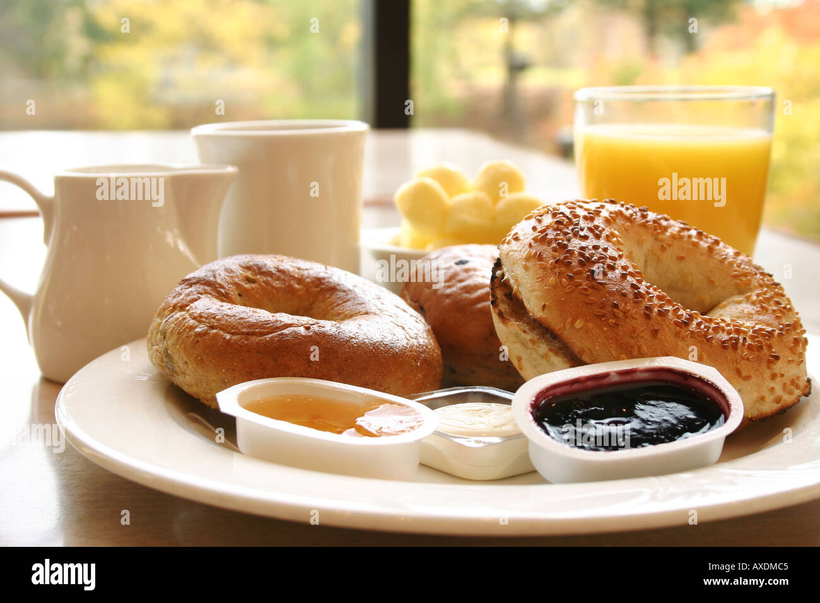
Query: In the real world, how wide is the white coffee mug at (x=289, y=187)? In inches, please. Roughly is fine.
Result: 3 in
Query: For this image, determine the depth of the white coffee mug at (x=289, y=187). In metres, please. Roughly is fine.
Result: 0.52 m
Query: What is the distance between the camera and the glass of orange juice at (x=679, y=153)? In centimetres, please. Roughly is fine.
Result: 55 cm
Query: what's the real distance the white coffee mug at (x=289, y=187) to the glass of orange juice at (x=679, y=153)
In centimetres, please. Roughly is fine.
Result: 18 cm
